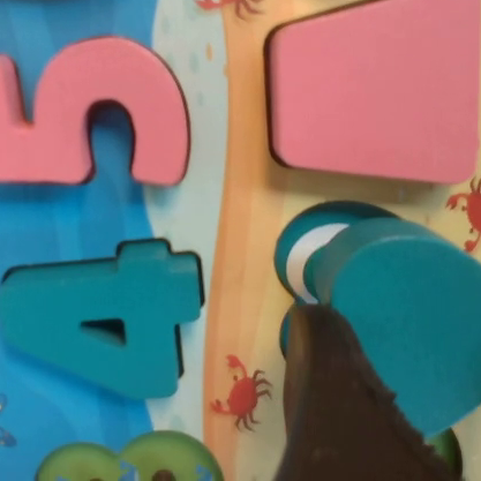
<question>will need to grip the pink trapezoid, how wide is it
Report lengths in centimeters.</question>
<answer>3.4 cm</answer>
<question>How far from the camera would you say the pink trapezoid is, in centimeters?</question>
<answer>Approximately 11.6 cm.</answer>
